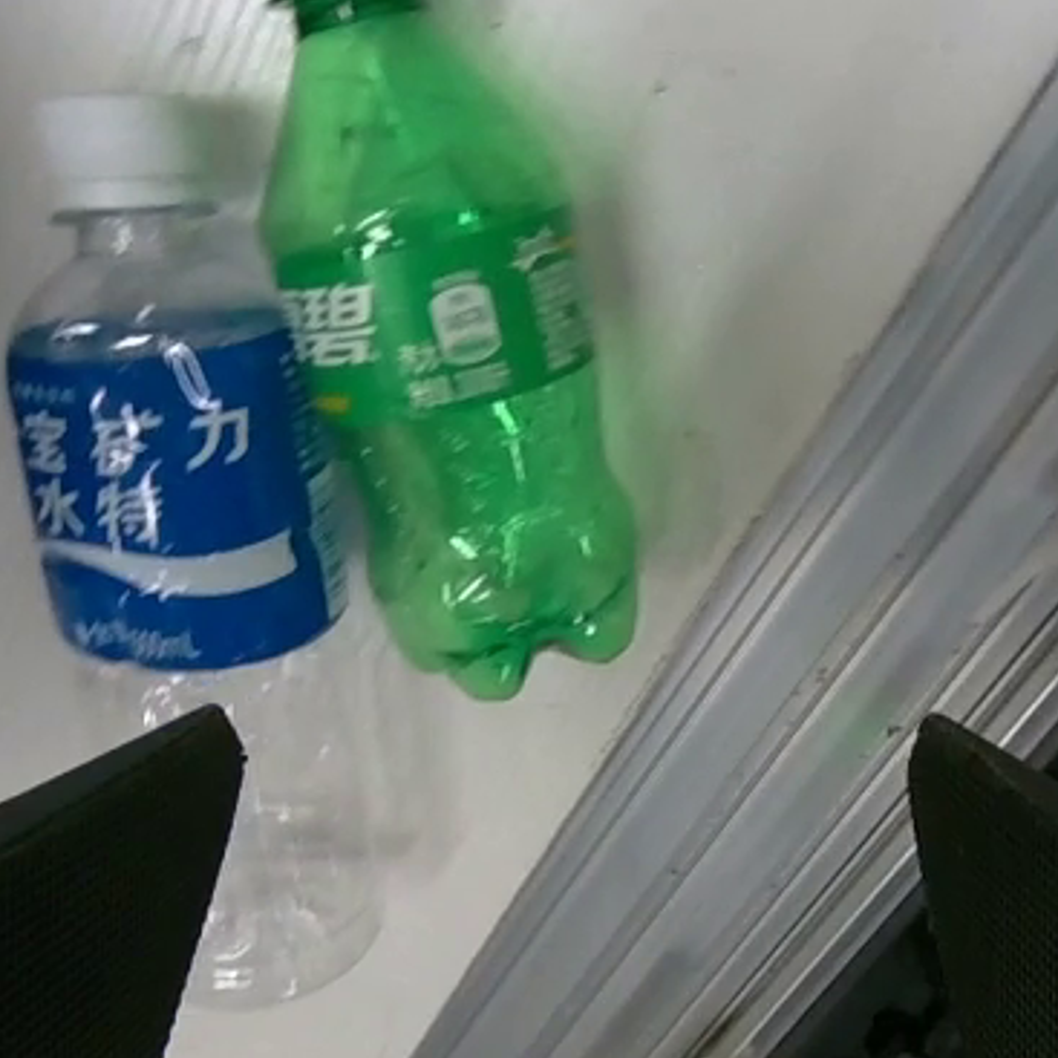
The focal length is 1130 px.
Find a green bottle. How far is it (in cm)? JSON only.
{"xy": [439, 387], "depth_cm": 21.5}
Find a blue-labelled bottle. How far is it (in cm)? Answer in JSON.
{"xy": [171, 517], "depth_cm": 22.4}
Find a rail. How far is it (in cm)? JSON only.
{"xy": [906, 560], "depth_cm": 31.4}
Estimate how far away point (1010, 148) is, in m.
0.255
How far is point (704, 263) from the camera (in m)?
0.262
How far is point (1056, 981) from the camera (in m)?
0.099
